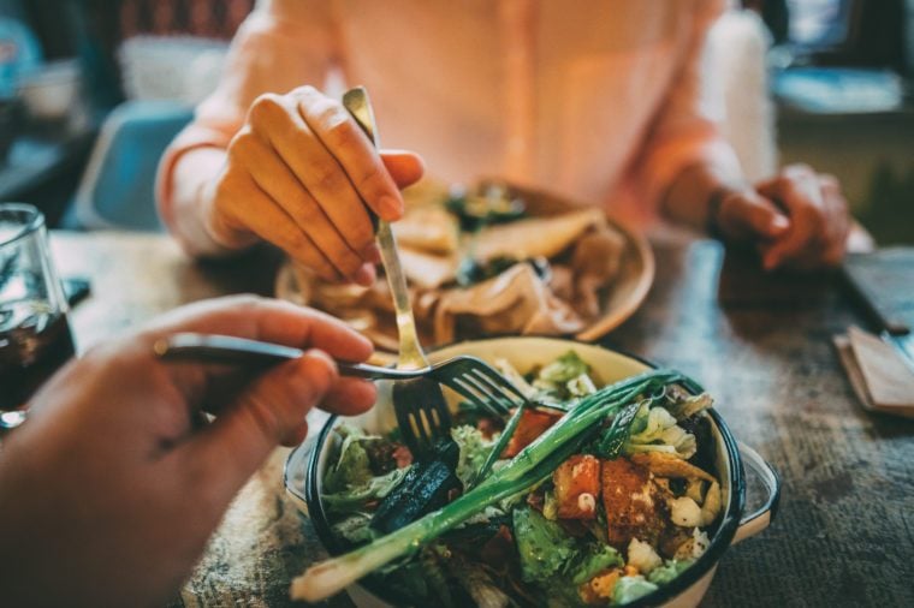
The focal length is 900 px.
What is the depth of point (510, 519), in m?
0.392
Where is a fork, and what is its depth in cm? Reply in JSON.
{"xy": [445, 373], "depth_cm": 42.9}
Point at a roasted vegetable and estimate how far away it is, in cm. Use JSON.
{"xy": [486, 489], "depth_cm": 38.2}
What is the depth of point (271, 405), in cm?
33.7
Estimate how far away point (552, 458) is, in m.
0.394
